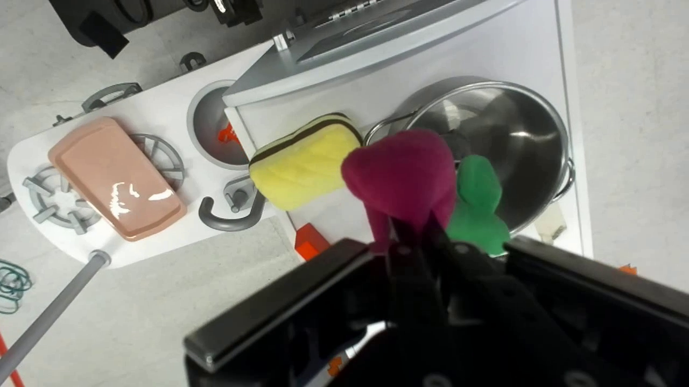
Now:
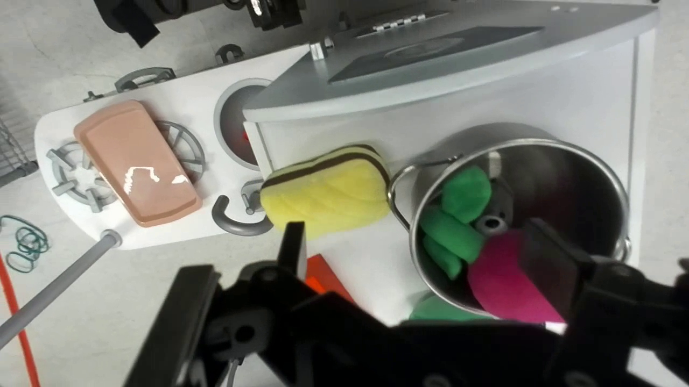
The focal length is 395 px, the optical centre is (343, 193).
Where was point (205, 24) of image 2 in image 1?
[164, 37]
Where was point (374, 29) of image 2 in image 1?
[330, 18]
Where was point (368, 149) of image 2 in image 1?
[341, 116]
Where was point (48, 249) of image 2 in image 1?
[32, 285]
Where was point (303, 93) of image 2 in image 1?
[275, 74]
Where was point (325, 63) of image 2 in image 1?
[289, 51]
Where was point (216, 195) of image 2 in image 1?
[199, 199]
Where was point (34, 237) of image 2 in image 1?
[15, 276]
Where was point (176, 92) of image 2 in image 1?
[147, 104]
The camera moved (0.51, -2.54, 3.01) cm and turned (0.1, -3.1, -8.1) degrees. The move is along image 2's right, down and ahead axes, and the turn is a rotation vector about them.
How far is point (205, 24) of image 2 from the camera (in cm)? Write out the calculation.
In image 1: (164, 37)
Lens distortion: small
Without the rotation = (164, 37) rotated by (-0.1, 3.1, 8.1) degrees = (212, 19)
Parallax in x = 212 - 205 = 7 px, too small to triangulate
Depth by eye ≈ 104.9 cm
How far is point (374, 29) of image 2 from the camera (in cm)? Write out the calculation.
In image 1: (330, 18)
Lens distortion: small
Without the rotation = (330, 18) rotated by (-0.1, 3.1, 8.1) degrees = (376, 20)
Parallax in y = 20 - 29 = -9 px, too small to triangulate
Depth by eye ≈ 53.3 cm
